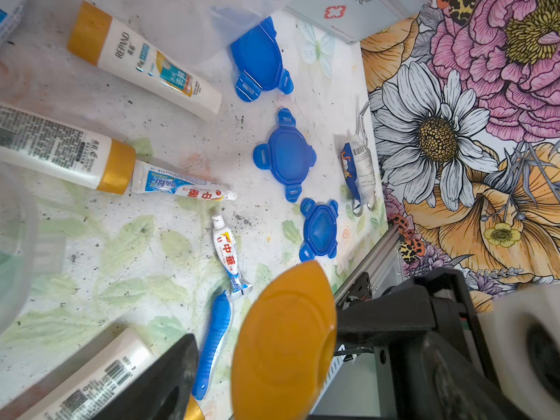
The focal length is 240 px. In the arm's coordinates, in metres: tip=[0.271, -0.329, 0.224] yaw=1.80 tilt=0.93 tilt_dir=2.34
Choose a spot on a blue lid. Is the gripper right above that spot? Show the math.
Blue lid: at (256, 53)
Going straight down, the gripper lands at: (147, 261)
Offset right in the image ≈ 0.129 m
Offset up in the image ≈ 0.232 m
Image right, in the arm's axes = (cos(yaw), sin(yaw)) = (cos(1.80), sin(1.80)) = (-0.227, 0.974)
Image up, in the arm's axes = (-sin(yaw), cos(yaw)) = (-0.974, -0.227)
Move = offset right × image right + offset up × image up = 0.129 × (-0.227, 0.974) + 0.232 × (-0.974, -0.227) = (-0.255, 0.073) m
Target = tip + move = (0.271, -0.329) + (-0.255, 0.073) = (0.016, -0.256) m
Distance to move = √((-0.255)² + 0.073²) = 0.265 m
Lined up (within 0.02 m)? 0.265 ≥ 0.02, so no
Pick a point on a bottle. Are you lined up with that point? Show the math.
Bottle: at (29, 141)
Going straight down, the gripper lands at: (147, 261)
Offset right in the image ≈ -0.070 m
Offset up in the image ≈ 0.092 m
Image right, in the arm's axes = (cos(yaw), sin(yaw)) = (cos(1.80), sin(1.80)) = (-0.227, 0.974)
Image up, in the arm's axes = (-sin(yaw), cos(yaw)) = (-0.974, -0.227)
Move = offset right × image right + offset up × image up = -0.070 × (-0.227, 0.974) + 0.092 × (-0.974, -0.227) = (-0.074, -0.089) m
Target = tip + move = (0.271, -0.329) + (-0.074, -0.089) = (0.197, -0.418) m
Distance to move = √((-0.074)² + (-0.089)²) = 0.116 m
Lined up (within 0.02 m)? 0.116 ≥ 0.02, so no
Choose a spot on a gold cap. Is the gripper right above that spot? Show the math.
Gold cap: at (87, 41)
Going straight down, the gripper lands at: (147, 261)
Offset right in the image ≈ -0.038 m
Offset up in the image ≈ 0.169 m
Image right, in the arm's axes = (cos(yaw), sin(yaw)) = (cos(1.80), sin(1.80)) = (-0.227, 0.974)
Image up, in the arm's axes = (-sin(yaw), cos(yaw)) = (-0.974, -0.227)
Move = offset right × image right + offset up × image up = -0.038 × (-0.227, 0.974) + 0.169 × (-0.974, -0.227) = (-0.156, -0.075) m
Target = tip + move = (0.271, -0.329) + (-0.156, -0.075) = (0.115, -0.404) m
Distance to move = √((-0.156)² + (-0.075)²) = 0.173 m
Lined up (within 0.02 m)? 0.173 ≥ 0.02, so no
